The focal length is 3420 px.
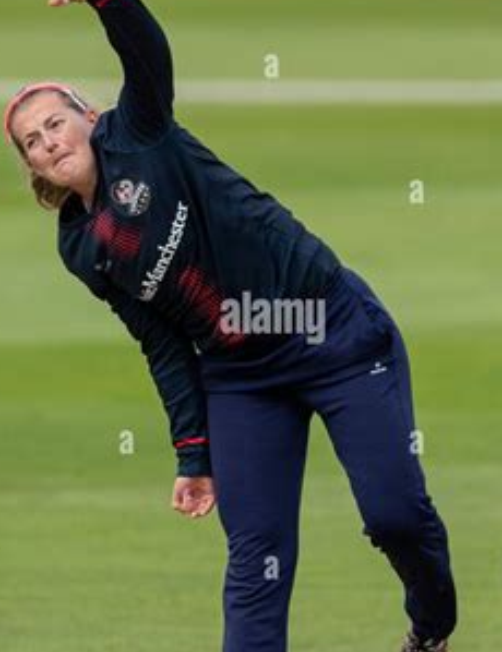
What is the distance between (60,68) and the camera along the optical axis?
33.5m

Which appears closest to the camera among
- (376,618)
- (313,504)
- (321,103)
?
(376,618)

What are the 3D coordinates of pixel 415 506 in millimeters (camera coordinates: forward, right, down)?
(10062, 486, 534)

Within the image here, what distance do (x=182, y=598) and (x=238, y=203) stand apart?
4.75 metres

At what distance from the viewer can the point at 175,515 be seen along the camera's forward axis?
16478mm

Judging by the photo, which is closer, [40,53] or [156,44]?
[156,44]

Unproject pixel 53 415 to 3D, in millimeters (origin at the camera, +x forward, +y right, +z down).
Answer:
(19331, -1117, 506)

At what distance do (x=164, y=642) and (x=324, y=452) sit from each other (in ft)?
16.1

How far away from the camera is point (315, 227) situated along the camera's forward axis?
2559 centimetres

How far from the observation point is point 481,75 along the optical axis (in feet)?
111

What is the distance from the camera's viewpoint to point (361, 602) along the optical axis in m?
14.5

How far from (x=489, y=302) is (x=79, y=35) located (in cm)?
1339

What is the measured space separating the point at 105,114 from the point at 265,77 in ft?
77.1

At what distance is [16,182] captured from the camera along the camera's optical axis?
2843 cm

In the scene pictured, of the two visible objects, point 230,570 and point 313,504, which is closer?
point 230,570

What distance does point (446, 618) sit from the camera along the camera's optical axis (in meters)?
10.6

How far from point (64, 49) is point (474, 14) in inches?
205

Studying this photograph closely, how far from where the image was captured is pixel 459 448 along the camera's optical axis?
18.3 metres

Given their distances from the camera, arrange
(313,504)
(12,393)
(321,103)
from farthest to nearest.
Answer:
1. (321,103)
2. (12,393)
3. (313,504)

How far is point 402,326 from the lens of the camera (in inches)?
882

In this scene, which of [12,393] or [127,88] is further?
[12,393]

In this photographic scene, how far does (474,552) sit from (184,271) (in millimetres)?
5819

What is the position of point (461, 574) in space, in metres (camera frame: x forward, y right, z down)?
(15.07, 0.93, 1.10)
